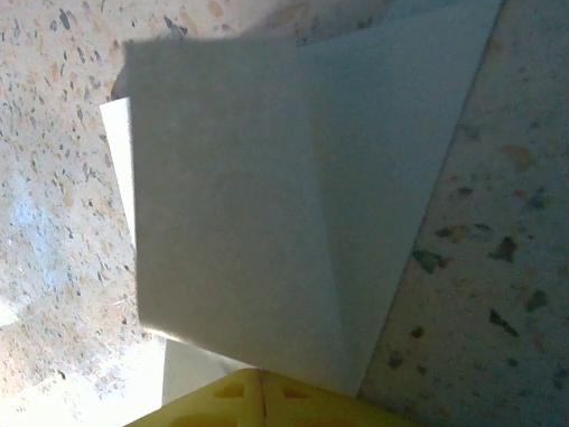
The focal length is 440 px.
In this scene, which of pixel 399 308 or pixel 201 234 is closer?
pixel 399 308

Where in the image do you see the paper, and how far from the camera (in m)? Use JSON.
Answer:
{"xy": [271, 203], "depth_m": 0.076}

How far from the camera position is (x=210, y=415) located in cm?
7.0

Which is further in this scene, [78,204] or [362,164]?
[78,204]

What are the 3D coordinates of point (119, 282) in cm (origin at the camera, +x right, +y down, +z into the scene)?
(-4.6, 1.9, 11.9)

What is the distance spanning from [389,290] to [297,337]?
0.02 metres

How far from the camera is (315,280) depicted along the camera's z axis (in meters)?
0.07

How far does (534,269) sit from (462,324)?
13 mm

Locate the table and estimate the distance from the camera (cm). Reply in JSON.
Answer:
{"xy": [529, 293], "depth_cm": 5.5}

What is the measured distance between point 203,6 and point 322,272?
0.05m

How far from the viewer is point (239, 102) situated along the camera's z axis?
0.245 feet

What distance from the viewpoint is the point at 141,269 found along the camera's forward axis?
0.11 metres

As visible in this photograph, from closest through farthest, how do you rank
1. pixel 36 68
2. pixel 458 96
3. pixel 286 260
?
1. pixel 458 96
2. pixel 286 260
3. pixel 36 68

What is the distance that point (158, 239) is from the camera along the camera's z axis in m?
0.10

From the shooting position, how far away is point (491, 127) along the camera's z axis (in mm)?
53

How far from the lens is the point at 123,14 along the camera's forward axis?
88 mm

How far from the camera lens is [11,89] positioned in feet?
0.43

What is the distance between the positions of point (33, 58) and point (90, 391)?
0.12m

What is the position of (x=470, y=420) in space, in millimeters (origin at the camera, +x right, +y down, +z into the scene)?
(27, 31, 64)
